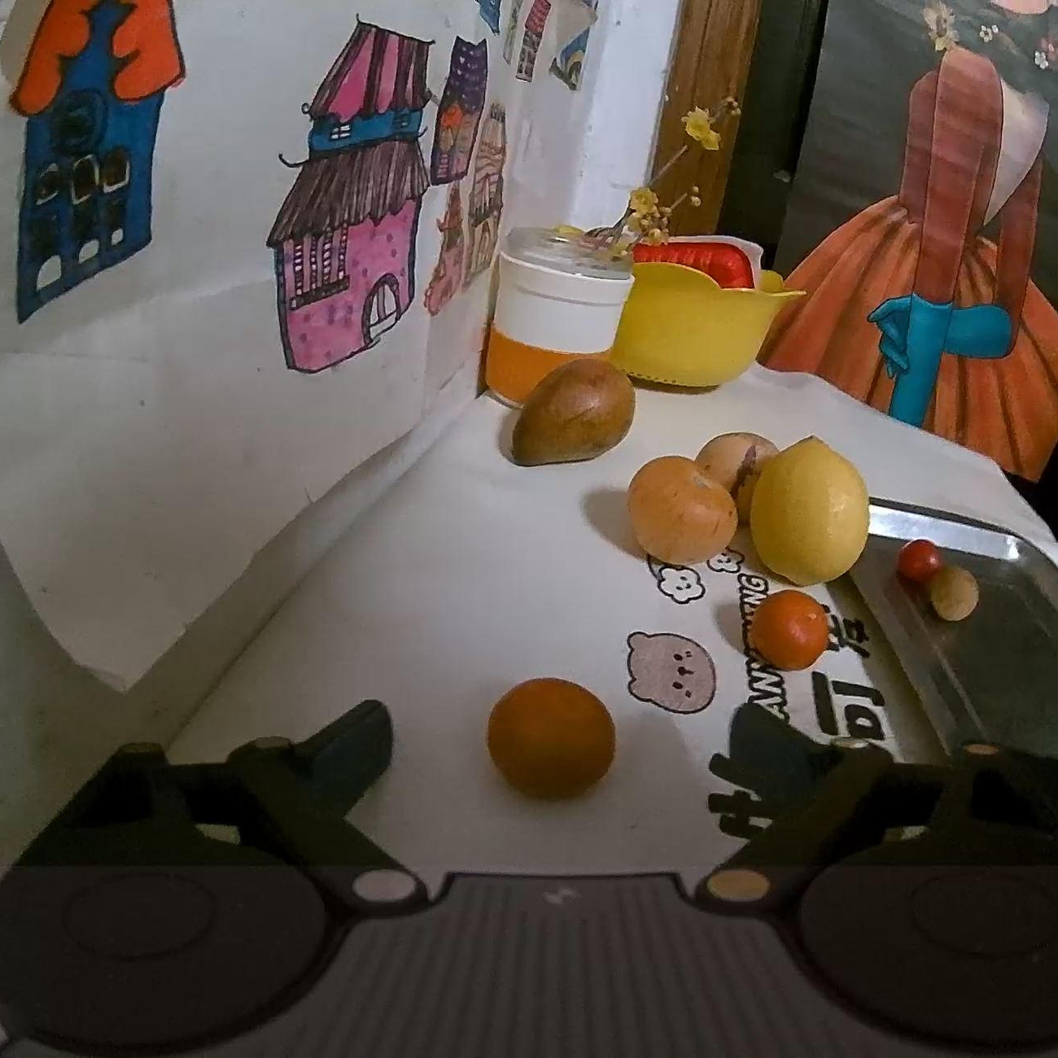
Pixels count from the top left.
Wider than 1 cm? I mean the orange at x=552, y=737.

yes

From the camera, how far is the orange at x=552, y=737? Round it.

14 cm

